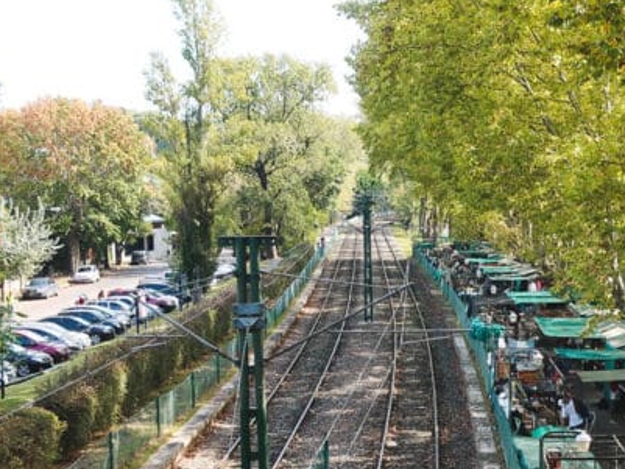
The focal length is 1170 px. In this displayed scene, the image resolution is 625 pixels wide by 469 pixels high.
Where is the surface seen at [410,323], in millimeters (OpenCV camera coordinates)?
(4389, 3974, 52532)

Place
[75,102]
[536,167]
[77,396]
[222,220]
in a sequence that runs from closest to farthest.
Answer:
1. [77,396]
2. [536,167]
3. [222,220]
4. [75,102]

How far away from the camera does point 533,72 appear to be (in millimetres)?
34063

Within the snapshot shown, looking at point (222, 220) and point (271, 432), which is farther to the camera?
point (222, 220)

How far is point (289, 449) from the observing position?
28352mm

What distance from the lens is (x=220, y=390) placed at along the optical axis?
3748cm

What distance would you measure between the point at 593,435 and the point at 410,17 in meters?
15.9

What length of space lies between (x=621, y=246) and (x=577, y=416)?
17.2 feet

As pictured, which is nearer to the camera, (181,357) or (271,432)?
(271,432)

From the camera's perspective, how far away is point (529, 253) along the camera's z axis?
190 ft

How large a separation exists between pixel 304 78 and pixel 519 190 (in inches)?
1849

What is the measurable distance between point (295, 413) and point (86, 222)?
47042mm

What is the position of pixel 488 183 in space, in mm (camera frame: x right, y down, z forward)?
(5733, -1700, 38124)

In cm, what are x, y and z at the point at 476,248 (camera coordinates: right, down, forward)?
(1016, 83, 7268)

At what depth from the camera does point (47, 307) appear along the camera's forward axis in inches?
2468

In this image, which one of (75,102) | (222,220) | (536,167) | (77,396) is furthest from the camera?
(75,102)

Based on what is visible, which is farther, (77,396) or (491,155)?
(491,155)

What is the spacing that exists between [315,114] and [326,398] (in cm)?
4767

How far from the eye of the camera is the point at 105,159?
7608 cm

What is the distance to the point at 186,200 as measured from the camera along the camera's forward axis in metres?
53.1

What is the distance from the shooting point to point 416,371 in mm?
40085

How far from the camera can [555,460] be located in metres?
19.0

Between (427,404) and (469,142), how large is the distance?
28.7ft
